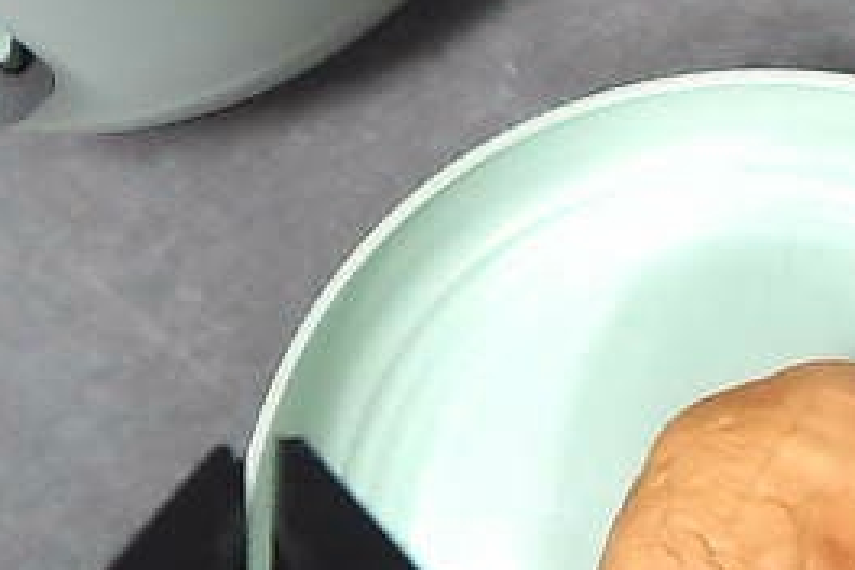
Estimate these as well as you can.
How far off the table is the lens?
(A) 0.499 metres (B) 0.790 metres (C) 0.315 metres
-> (C) 0.315 metres
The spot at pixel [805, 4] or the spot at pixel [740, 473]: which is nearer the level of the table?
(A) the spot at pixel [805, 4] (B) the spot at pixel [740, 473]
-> (A) the spot at pixel [805, 4]
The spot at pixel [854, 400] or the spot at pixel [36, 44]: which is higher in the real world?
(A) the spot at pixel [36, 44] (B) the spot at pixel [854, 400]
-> (A) the spot at pixel [36, 44]
